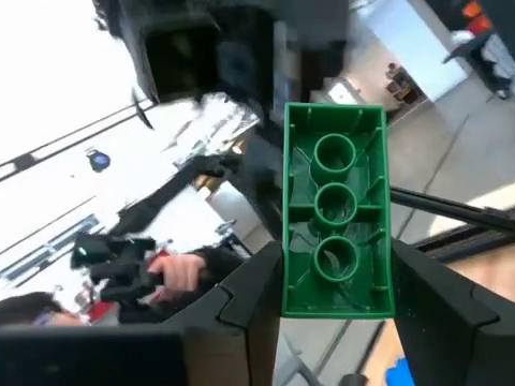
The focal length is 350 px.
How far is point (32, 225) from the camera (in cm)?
300.7
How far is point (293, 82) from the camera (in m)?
0.188
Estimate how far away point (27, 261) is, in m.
2.945
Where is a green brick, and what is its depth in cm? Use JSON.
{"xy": [336, 183], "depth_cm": 10.8}
